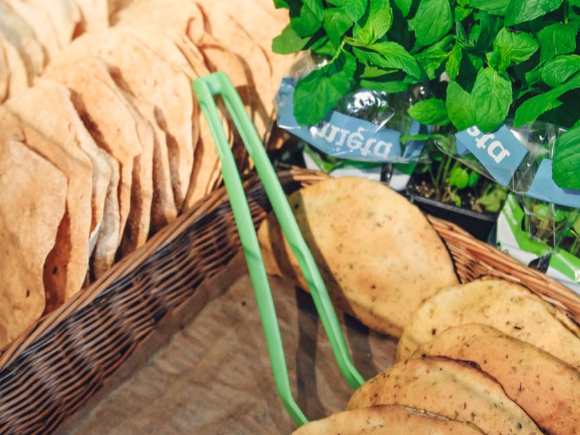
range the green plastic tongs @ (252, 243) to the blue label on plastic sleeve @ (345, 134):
9.8 cm.
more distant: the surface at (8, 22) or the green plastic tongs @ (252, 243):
The surface at (8, 22).
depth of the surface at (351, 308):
64.9 cm.
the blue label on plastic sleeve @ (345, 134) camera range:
61.9 cm.
